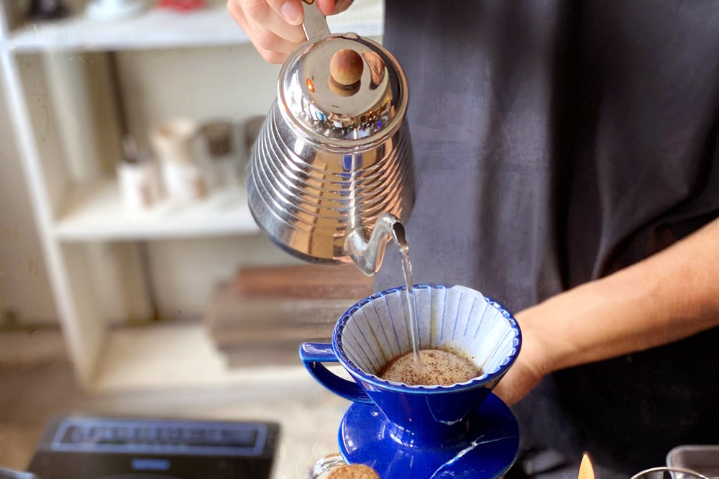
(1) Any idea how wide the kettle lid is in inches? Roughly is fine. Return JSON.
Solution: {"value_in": 3}
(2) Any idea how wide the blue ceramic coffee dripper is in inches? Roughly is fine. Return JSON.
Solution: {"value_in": 5}
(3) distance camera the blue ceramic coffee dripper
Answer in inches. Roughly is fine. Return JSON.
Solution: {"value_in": 22}
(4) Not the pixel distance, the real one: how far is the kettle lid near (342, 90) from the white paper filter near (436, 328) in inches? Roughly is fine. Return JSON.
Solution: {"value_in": 6}
